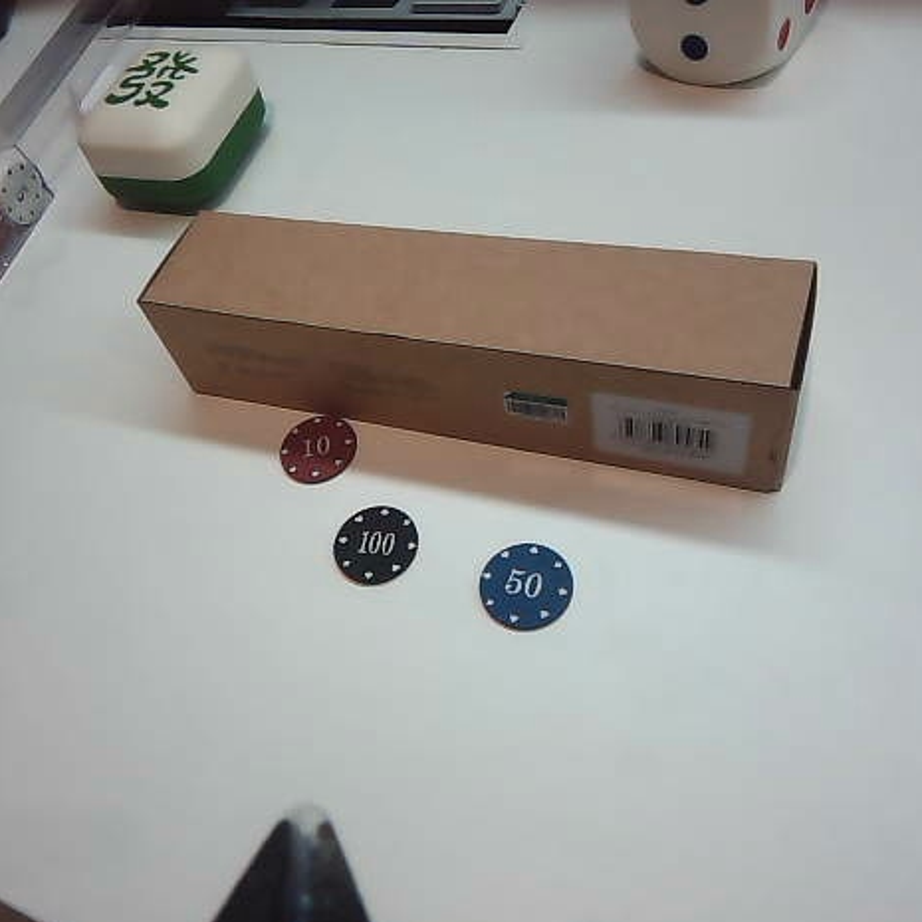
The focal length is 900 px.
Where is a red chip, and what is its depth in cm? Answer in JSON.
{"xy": [318, 447], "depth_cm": 43.8}
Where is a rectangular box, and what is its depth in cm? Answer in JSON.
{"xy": [478, 340], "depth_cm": 36.5}
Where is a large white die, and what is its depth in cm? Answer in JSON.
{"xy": [714, 30], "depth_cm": 48.5}
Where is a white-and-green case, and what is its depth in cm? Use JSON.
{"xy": [169, 117], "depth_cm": 52.3}
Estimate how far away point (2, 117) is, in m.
0.69
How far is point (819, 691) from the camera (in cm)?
32.4
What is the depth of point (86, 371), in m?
0.51
